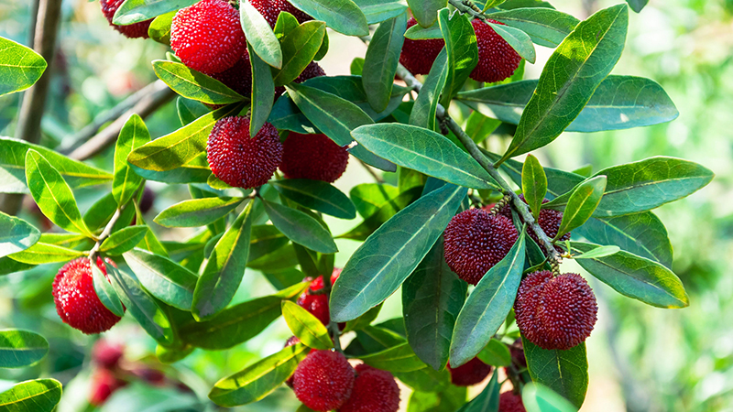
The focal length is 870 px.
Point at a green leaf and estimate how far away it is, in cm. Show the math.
Location: (572, 78)
Edge pixels: (506, 158), (625, 5)
Size in pixels = √((625 − 506)² + (158 − 5)²) = 194 px
Actual size ≈ 5.9 cm
Distance from the camera = focal length × actual size / size in pixels = 870 × 5.9 / 194 = 26.5 cm
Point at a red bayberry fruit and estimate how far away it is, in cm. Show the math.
Location: (555, 309)
Edge pixels: (517, 297), (595, 323)
Size in pixels = √((595 − 517)² + (323 − 297)²) = 82 px
Actual size ≈ 2.4 cm
Distance from the camera = focal length × actual size / size in pixels = 870 × 2.4 / 82 = 25.5 cm
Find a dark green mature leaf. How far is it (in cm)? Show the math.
Location: (597, 110)
Edge pixels: (456, 97), (676, 108)
Size in pixels = √((676 − 456)² + (108 − 97)²) = 220 px
Actual size ≈ 7.6 cm
Distance from the camera = focal length × actual size / size in pixels = 870 × 7.6 / 220 = 30.1 cm
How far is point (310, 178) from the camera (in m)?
0.31
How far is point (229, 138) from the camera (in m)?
0.27
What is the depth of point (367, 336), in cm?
34.4
